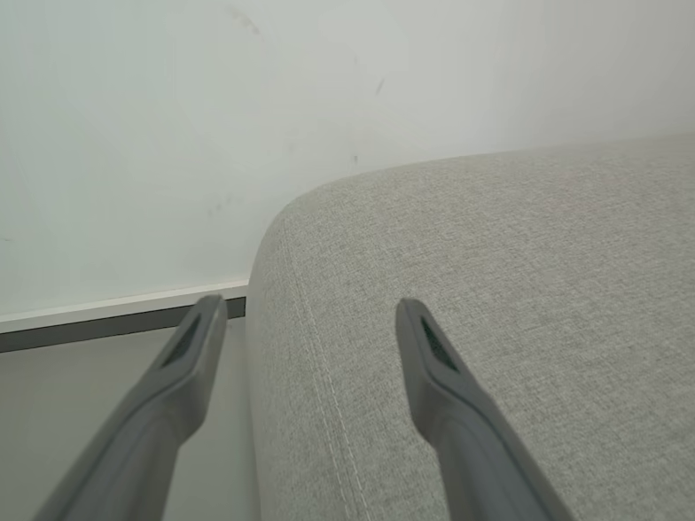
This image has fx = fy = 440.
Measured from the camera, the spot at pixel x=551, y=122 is 650 mm away.
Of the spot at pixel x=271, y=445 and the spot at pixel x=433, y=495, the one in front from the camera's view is the spot at pixel x=433, y=495.
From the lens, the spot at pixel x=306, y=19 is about 496 mm away.
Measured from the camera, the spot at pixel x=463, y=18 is 539 mm away.
